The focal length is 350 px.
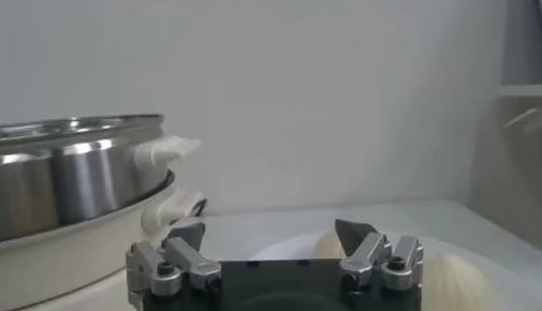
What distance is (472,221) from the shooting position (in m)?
0.63

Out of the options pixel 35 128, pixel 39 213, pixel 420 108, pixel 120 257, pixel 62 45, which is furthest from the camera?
pixel 420 108

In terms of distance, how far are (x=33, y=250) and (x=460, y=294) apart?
0.39 meters

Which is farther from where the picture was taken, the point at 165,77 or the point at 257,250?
the point at 165,77

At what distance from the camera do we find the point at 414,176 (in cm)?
74.6

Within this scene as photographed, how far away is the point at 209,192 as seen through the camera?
0.72 m

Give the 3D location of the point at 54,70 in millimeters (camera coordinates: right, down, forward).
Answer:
(-408, -160, 647)

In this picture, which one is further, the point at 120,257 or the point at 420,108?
the point at 420,108

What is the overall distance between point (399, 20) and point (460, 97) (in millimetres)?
201

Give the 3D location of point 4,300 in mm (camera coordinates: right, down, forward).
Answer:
(-205, 112, 265)

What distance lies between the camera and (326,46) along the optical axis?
684 millimetres

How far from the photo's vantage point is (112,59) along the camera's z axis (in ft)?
2.14

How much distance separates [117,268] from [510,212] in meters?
0.81

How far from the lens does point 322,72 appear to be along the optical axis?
0.69 meters

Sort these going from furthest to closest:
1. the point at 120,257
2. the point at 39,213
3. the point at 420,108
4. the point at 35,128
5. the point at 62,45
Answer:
the point at 420,108, the point at 62,45, the point at 35,128, the point at 120,257, the point at 39,213

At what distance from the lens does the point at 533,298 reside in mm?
367

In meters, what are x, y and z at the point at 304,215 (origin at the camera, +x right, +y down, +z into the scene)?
(0.063, 0.115, 0.686)

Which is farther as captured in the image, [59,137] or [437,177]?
[437,177]

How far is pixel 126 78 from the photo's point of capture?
0.66 metres

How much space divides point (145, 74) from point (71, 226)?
1.460ft

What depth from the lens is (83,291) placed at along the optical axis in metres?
0.30

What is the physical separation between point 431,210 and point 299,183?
26.0 centimetres

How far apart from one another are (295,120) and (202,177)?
219mm
